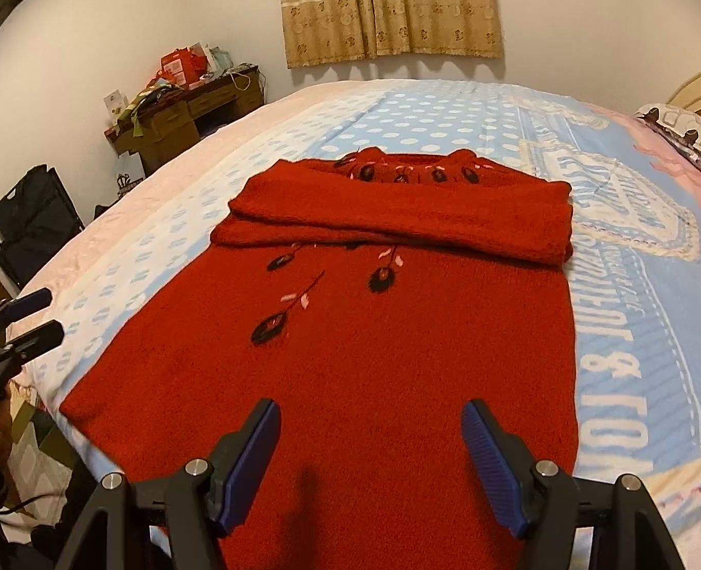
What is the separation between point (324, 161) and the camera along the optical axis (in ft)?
1.544

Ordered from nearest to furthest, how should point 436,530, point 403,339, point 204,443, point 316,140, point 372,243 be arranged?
point 436,530 < point 204,443 < point 403,339 < point 372,243 < point 316,140

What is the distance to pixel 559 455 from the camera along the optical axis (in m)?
0.104

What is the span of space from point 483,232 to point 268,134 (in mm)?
658

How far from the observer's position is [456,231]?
0.832ft

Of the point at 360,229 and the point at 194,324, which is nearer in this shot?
the point at 194,324

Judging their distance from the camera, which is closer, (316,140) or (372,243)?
(372,243)

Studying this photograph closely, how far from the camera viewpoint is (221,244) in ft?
1.086

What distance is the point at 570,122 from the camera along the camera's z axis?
1.886 feet

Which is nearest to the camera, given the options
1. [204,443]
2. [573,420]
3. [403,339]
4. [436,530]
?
[436,530]

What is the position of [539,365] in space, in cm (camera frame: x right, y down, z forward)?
(10.6, 4.3, 15.0)

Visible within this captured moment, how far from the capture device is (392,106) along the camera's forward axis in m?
0.741

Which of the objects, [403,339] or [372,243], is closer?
[403,339]

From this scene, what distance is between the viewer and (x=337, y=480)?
0.401 feet

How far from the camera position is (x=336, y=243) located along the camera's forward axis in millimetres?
294

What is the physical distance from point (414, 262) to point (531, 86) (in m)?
2.170

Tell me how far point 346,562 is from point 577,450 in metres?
0.115

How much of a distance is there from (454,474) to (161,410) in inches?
6.89

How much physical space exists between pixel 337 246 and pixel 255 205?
0.137 meters

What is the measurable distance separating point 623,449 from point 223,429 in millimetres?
215

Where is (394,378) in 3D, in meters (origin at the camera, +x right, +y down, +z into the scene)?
(0.023, 0.050, 0.165)

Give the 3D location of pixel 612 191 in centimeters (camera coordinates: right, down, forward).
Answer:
(38.0, -15.4, 33.4)

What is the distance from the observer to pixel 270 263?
286 millimetres
